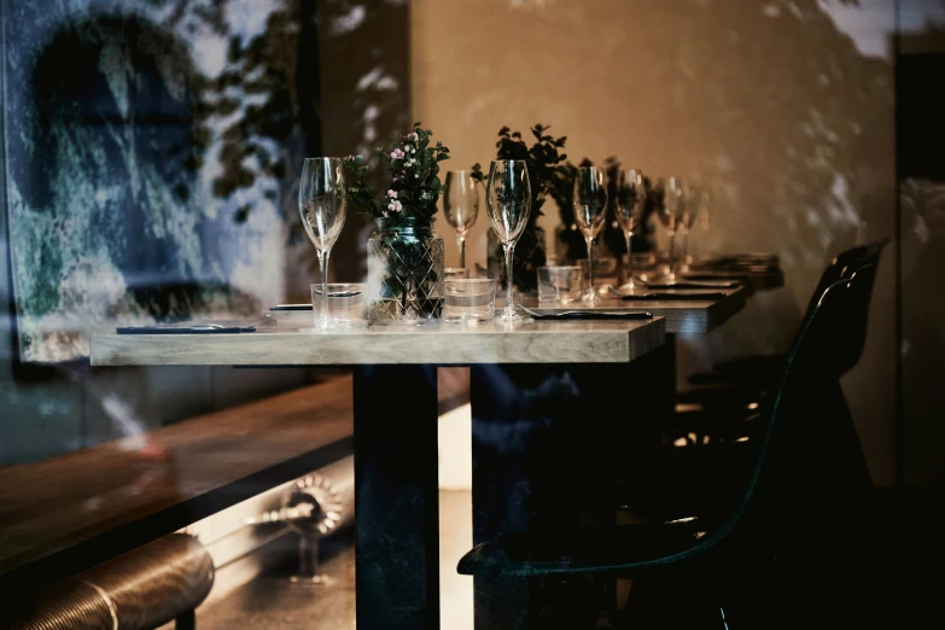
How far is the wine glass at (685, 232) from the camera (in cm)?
386.4
